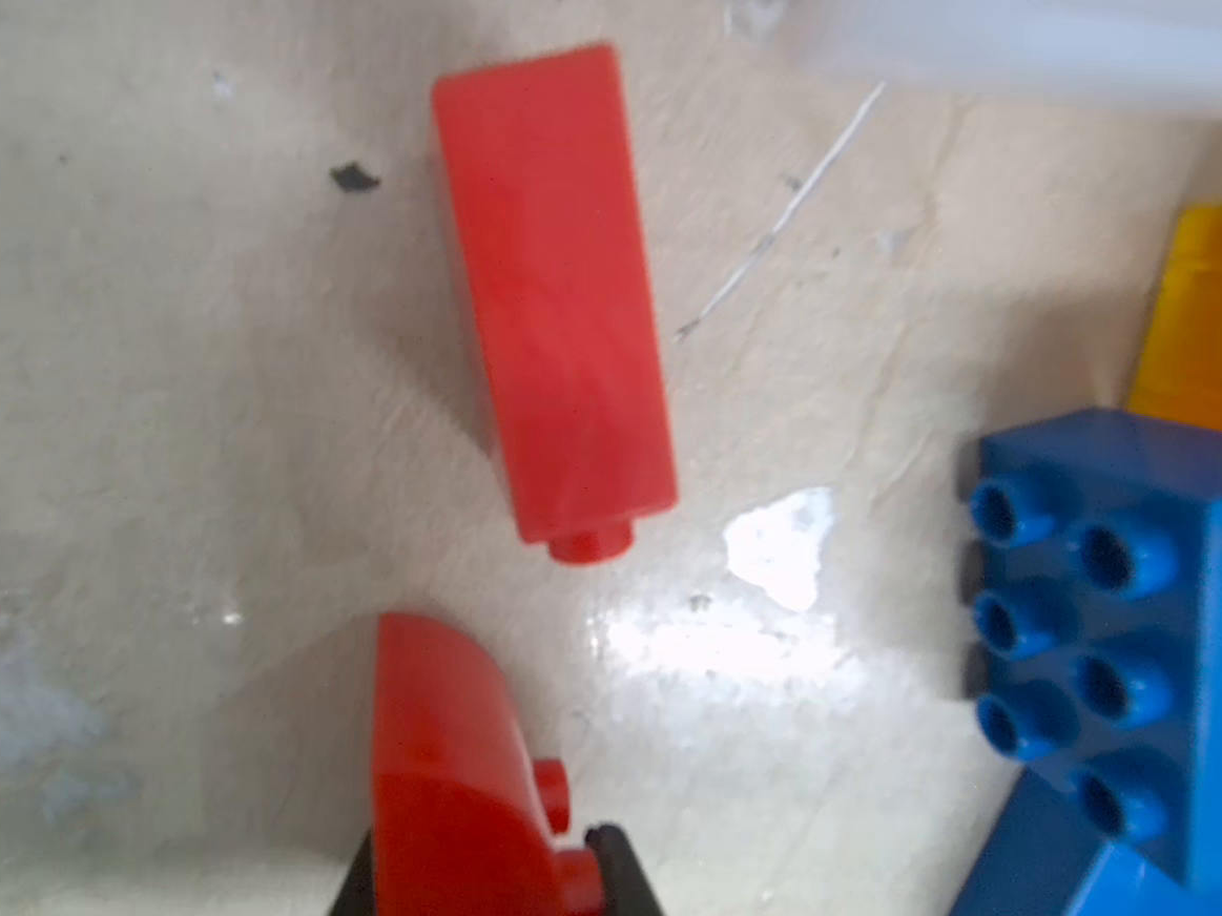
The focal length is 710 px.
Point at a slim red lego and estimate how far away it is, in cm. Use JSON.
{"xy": [487, 900], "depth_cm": 6.9}
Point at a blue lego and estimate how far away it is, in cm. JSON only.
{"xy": [1165, 611], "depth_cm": 8.1}
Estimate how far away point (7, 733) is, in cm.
9.8
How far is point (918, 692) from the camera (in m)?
0.113
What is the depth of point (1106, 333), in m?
0.103
